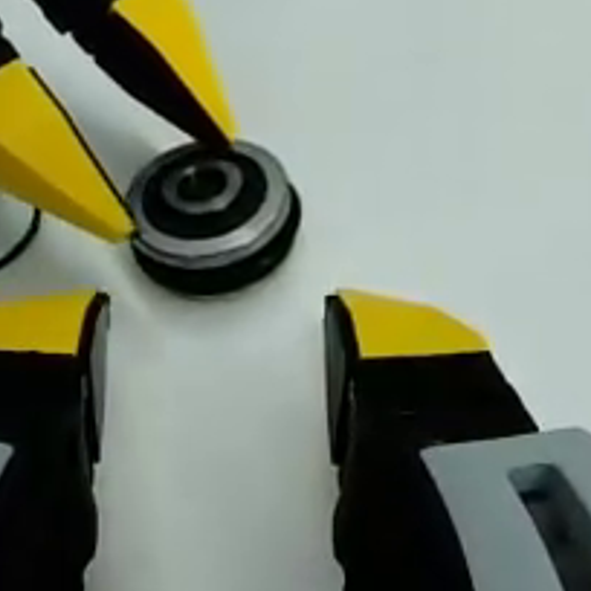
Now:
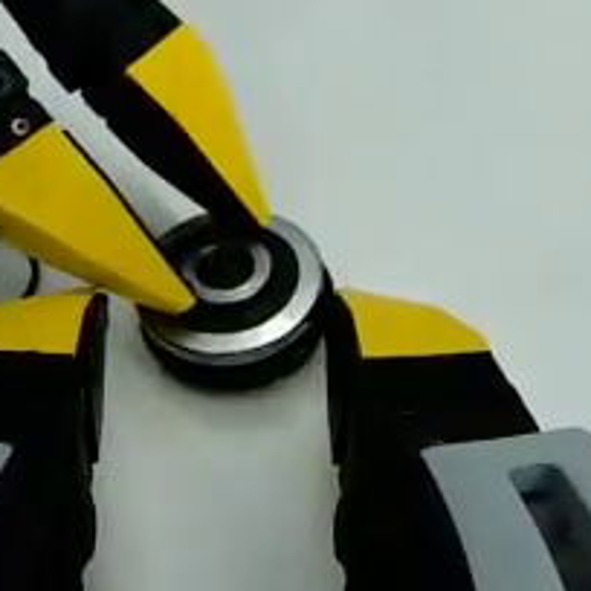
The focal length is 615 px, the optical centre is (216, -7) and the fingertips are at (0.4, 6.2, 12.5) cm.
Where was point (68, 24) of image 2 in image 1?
out of view
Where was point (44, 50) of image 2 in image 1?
out of view
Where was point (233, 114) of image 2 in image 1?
[206, 49]
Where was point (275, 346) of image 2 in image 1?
[246, 249]
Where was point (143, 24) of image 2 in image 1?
out of view
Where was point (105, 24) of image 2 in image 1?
out of view
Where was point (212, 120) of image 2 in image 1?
[187, 50]
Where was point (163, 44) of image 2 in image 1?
out of view
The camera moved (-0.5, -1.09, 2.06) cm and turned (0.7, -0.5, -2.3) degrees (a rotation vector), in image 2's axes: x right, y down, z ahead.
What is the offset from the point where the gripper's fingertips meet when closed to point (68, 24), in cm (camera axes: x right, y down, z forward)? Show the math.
Match in image 1: out of view, so can't triangulate
Estimated depth ≈ 13.3 cm
Right of the camera = (x - centre x) · depth / focal length = (68 - 216) · 13.3 / 615 = -3.2 cm
Down from the camera = (y - centre y) · depth / focal length = (24 - (-7)) · 13.3 / 615 = 0.7 cm
Offset = (right, down, depth) - fingertips = (-3.2, 0.7, 13.3) - (0.4, 6.2, 12.5) = (-3.6, -5.5, 0.8) cm
Between the fingers? no
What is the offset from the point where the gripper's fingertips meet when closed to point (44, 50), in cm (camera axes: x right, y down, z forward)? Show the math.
Match in image 1: out of view, so can't triangulate
Estimated depth ≈ 14.4 cm
Right of the camera = (x - centre x) · depth / focal length = (44 - 216) · 14.4 / 615 = -4.0 cm
Down from the camera = (y - centre y) · depth / focal length = (50 - (-7)) · 14.4 / 615 = 1.3 cm
Offset = (right, down, depth) - fingertips = (-4.0, 1.3, 14.4) - (0.4, 6.2, 12.5) = (-4.4, -4.9, 1.9) cm
Between the fingers? no
